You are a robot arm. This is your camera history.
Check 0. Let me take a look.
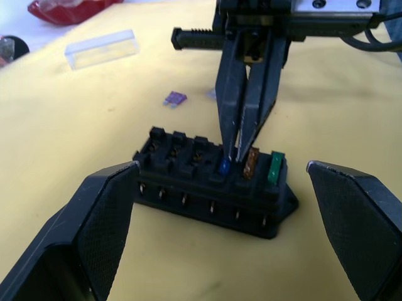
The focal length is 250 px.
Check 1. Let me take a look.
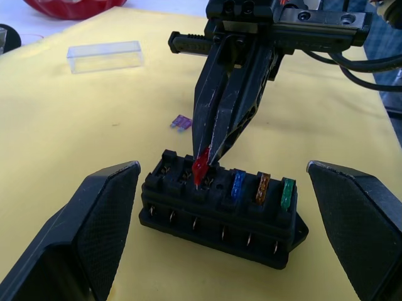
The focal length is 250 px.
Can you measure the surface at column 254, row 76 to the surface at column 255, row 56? The distance is about 0.013 metres.
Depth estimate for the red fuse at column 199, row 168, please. 0.135 metres, roughly.
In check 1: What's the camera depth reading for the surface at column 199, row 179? 0.139 metres, roughly.
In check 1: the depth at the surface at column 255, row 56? Around 0.139 metres.
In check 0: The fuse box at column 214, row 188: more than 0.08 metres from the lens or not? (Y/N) Y
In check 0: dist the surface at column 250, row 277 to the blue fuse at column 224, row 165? My estimate is 0.059 metres.
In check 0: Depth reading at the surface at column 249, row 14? 0.132 metres from the camera.
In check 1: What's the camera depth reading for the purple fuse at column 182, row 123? Depth: 0.247 metres.
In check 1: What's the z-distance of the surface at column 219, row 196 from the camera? About 0.142 metres from the camera.
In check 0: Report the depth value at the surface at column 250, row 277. That's 0.124 metres.
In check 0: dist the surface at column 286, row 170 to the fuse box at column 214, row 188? I'd say 0.042 metres.
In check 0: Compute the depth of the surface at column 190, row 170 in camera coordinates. Roughly 0.138 metres.
